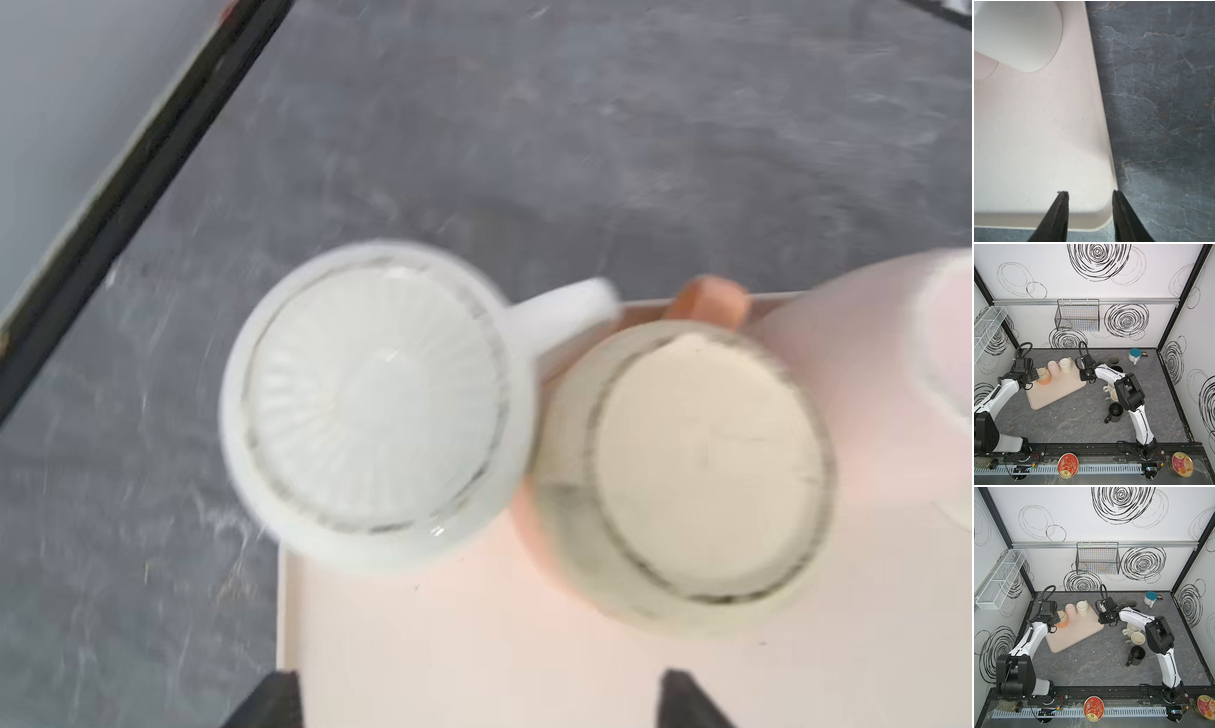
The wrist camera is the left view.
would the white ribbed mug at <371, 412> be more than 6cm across Yes.
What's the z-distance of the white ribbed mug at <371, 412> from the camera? 16.5cm.
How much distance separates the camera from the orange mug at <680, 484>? 15.8cm.
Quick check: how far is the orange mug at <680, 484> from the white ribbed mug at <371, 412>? 8.7cm.
